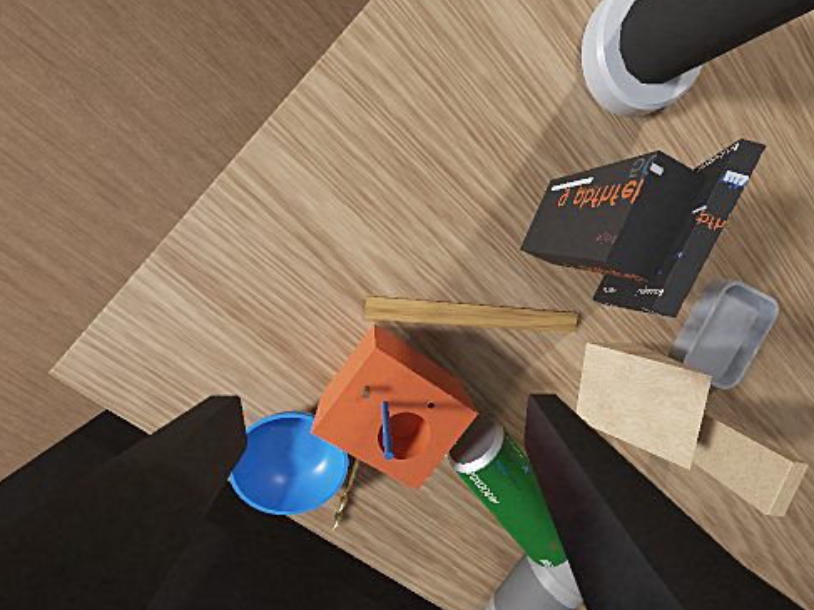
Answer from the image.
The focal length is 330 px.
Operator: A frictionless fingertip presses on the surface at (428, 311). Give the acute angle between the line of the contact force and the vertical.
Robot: 1°
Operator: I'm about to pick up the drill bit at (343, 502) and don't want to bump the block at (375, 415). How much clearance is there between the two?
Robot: 0.8 in
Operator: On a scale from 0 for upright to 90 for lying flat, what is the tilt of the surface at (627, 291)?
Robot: 25°
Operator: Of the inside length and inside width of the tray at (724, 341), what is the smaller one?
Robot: 2.5 in
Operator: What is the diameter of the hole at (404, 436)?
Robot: 1.4 in
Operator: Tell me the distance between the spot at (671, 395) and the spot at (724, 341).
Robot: 4.8 in
